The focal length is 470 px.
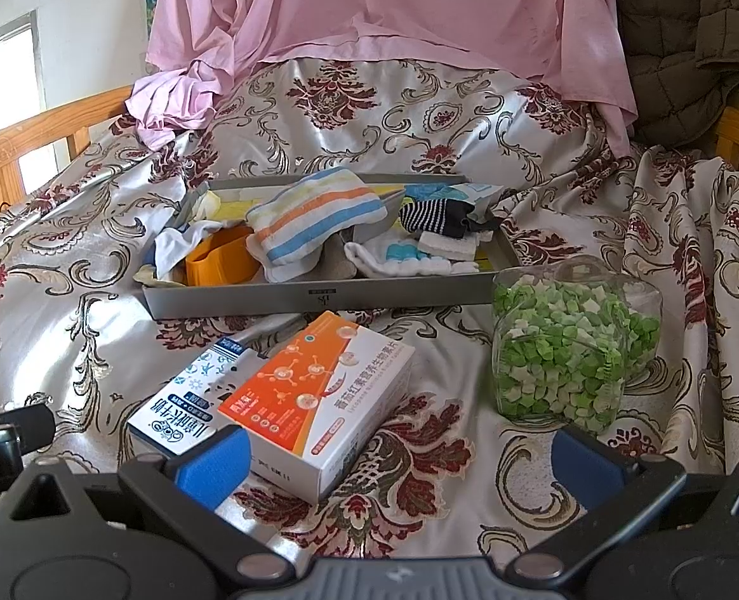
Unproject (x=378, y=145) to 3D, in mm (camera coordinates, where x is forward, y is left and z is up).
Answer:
(669, -11, 228)

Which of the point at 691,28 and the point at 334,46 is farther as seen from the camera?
the point at 334,46

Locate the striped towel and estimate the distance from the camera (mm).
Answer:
(313,222), 412 mm

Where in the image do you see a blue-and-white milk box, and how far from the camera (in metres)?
(183, 412), 0.282 metres

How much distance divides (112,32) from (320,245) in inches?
49.07

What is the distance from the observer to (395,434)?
0.982ft

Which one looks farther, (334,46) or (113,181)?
(334,46)

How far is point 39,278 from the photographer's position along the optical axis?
35.9 cm

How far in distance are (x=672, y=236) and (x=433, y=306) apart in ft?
0.952

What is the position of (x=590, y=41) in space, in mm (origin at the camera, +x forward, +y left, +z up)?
(668, -376, 459)

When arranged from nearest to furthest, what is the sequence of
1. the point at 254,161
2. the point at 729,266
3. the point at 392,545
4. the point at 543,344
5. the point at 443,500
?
the point at 392,545
the point at 443,500
the point at 543,344
the point at 729,266
the point at 254,161

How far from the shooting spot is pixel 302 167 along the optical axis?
2.103 ft

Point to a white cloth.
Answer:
[180, 247]

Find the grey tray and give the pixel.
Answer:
[326,298]

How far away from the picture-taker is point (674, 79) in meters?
0.607

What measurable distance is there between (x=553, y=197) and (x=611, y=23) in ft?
1.250

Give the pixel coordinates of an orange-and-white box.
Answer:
(326,403)

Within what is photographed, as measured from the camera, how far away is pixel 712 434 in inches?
9.98

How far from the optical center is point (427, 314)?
0.428 meters

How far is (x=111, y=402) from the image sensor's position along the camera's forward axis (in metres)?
0.311

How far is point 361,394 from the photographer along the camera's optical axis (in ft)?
0.961

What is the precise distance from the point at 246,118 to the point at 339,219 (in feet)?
1.384

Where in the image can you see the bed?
(713, 231)
